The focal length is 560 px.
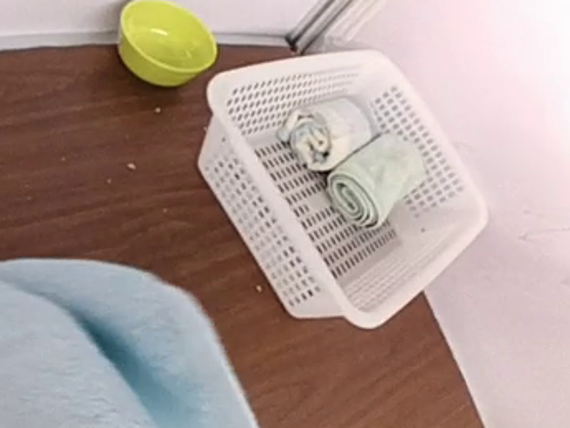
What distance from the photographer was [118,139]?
0.524 m

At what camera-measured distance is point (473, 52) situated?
0.672m

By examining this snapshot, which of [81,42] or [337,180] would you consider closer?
[81,42]

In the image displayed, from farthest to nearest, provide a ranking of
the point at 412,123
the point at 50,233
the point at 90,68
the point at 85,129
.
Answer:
1. the point at 412,123
2. the point at 90,68
3. the point at 85,129
4. the point at 50,233

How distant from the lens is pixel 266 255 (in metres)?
0.520

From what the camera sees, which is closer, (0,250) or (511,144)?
(0,250)

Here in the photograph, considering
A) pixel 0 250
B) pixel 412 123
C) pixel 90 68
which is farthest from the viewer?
pixel 412 123

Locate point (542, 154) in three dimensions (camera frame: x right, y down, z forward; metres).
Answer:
(0.313, -0.077, 0.628)

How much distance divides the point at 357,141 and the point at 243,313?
0.266m

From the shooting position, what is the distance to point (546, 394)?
654 millimetres

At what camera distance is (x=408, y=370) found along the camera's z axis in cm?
61.1

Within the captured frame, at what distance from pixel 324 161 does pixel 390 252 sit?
14.5 centimetres

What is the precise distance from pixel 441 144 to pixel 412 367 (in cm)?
28.1

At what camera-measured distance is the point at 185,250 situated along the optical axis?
51.0 centimetres

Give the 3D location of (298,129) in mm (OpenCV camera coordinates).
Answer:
(16, -97, 637)

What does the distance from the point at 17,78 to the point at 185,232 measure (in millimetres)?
227

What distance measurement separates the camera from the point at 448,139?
2.274 feet

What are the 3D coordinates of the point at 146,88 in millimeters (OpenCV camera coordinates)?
(-147, -138, 580)

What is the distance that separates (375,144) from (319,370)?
0.288 m

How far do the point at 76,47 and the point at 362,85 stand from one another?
365mm

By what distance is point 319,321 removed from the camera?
0.565 meters

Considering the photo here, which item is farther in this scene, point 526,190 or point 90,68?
point 526,190

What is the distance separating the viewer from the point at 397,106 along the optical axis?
713 mm
